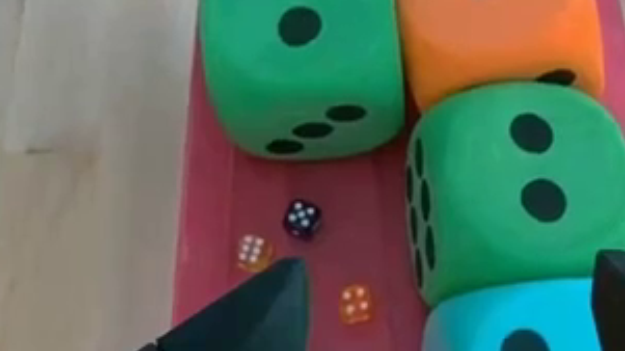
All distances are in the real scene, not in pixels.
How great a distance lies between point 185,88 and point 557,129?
0.19 m

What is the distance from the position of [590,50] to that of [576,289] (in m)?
0.10

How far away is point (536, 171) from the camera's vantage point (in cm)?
24.1

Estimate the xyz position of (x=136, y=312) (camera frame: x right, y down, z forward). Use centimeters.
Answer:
(-7.5, 6.0, 30.6)

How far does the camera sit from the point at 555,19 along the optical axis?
0.827 ft

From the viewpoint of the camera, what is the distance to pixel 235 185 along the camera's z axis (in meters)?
0.33

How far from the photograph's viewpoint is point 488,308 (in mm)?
224

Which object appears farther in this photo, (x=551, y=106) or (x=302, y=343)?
(x=551, y=106)

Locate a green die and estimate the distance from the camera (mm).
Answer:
[295,36], 264 mm

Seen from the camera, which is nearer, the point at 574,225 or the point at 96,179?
the point at 574,225

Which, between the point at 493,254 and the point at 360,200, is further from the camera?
the point at 360,200

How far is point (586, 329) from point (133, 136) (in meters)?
0.23

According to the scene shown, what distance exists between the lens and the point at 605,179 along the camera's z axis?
0.787 feet

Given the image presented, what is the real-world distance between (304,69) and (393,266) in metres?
0.10

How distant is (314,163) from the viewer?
1.091 ft

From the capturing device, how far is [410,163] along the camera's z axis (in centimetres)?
28.9

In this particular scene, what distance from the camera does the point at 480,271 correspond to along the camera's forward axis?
0.23 meters

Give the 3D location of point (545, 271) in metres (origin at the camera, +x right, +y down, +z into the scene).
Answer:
(0.081, 0.033, 0.229)
